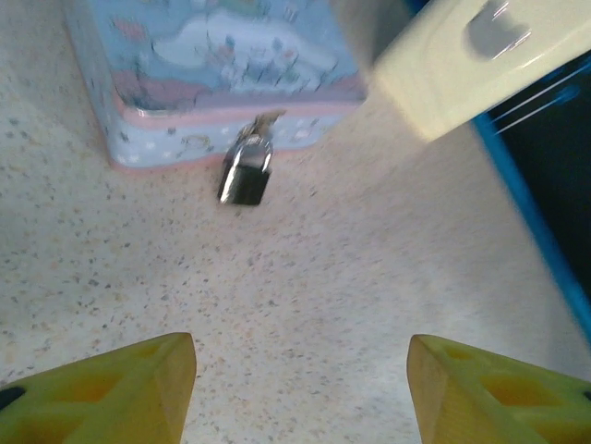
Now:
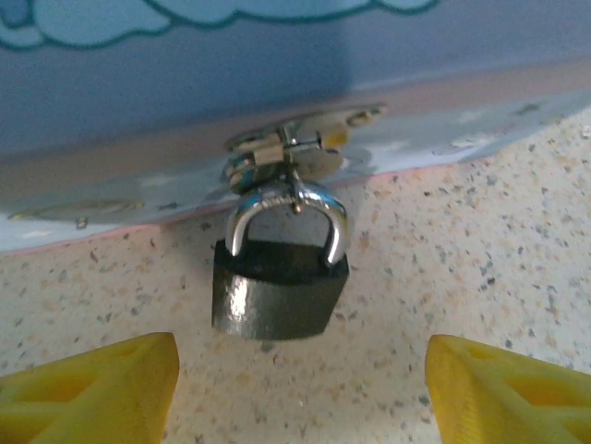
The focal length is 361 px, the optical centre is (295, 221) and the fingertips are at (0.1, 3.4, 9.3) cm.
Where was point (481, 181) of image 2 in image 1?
[306, 157]
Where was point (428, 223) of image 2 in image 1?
[290, 171]
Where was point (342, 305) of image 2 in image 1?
[263, 199]
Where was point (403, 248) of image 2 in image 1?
[282, 179]
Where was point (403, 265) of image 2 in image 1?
[283, 185]
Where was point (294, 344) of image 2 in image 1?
[248, 211]
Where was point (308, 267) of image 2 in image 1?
[256, 171]
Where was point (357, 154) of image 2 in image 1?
[272, 132]
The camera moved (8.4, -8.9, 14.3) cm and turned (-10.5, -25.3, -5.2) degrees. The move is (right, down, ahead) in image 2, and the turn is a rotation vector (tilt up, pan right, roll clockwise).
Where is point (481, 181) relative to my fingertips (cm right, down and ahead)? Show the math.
Same point in image 1: (306, 157)
Lens distortion: small
Without the rotation = (306, 157) rotated by (10.5, 25.3, 5.2) degrees = (496, 81)
Shift in y = 81 - 181 = -100 px
Pixels from centre = 81 - 221 = -140 px
Depth = (focal length × move down - pixels from centre × move ahead) / shift = (361 × (-8.9) - (-140) × 14.3) / (-100) = (-3212.9 - (-2002)) / (-100) = -1210.9 / (-100) = 12.1 cm
Right of the camera = (x - centre x) × depth / focal length = (481 - 295) × 12.1 / 361 = 6.2 cm
Down from the camera = (y - centre y) × depth / focal length = (181 - 221) × 12.1 / 361 = -1.3 cm
From the fingertips = (right, down, depth) - fingertips = (6.2, -1.3, 12.1) - (0.1, 3.4, 9.3) = (6.1, -4.7, 2.8) cm
Between the fingers? no
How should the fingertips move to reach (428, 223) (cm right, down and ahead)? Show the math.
Same point in image 1: (290, 171)
Lens distortion: small
Without the rotation = (290, 171) rotated by (10.5, 25.3, 5.2) degrees = (473, 99)
Shift in y = 99 - 223 = -124 px
Pixels from centre = 99 - 221 = -122 px
Depth = (focal length × move down - pixels from centre × move ahead) / shift = (361 × (-8.9) - (-122) × 14.3) / (-124) = (-3212.9 - (-1744.6)) / (-124) = -1468.3 / (-124) = 11.8 cm
Right of the camera = (x - centre x) × depth / focal length = (428 - 295) × 11.8 / 361 = 4.3 cm
Down from the camera = (y - centre y) × depth / focal length = (223 - 221) × 11.8 / 361 = 0.1 cm
From the fingertips = (right, down, depth) - fingertips = (4.3, 0.1, 11.8) - (0.1, 3.4, 9.3) = (4.2, -3.3, 2.5) cm
Between the fingers? no
